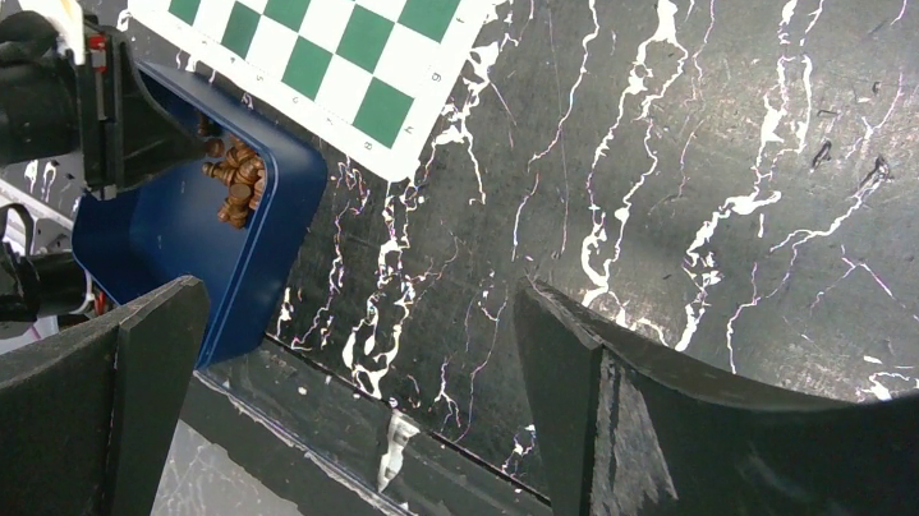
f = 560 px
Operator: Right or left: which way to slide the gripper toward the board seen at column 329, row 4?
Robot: Left.
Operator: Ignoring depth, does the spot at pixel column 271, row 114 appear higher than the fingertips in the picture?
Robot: Yes.
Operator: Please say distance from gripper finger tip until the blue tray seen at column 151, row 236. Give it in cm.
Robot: I'd put it at 41 centimeters.
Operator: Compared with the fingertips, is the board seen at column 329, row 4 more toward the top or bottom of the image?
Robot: The board seen at column 329, row 4 is closer to the top edge than the fingertips.
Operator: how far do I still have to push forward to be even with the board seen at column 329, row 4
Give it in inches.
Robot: The board seen at column 329, row 4 is 11 inches ahead.
